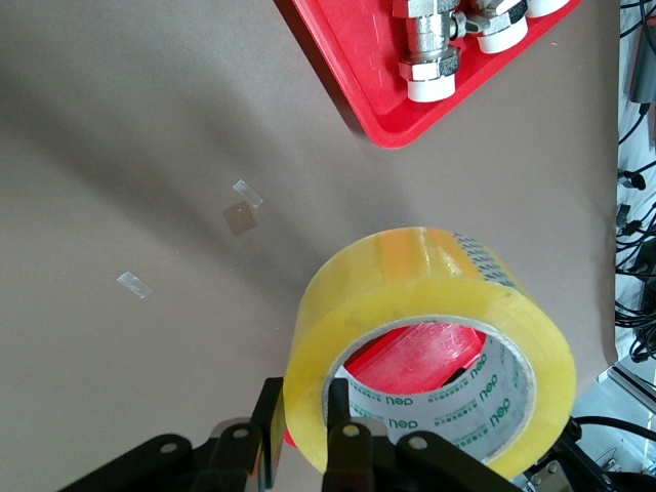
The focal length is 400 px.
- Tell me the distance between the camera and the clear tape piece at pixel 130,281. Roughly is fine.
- 14 inches
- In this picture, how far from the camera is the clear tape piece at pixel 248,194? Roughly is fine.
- 14 inches
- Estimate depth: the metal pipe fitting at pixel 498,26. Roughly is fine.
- 13 inches
